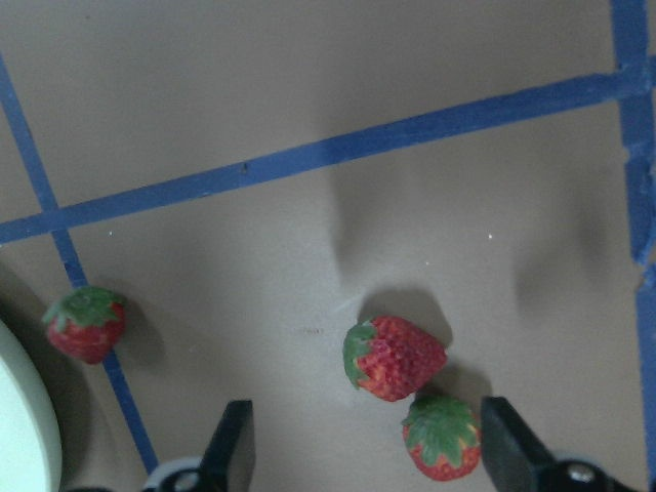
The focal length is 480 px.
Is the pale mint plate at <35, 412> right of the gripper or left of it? left
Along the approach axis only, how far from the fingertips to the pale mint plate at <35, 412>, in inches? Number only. 2.4
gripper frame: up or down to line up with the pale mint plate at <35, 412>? down
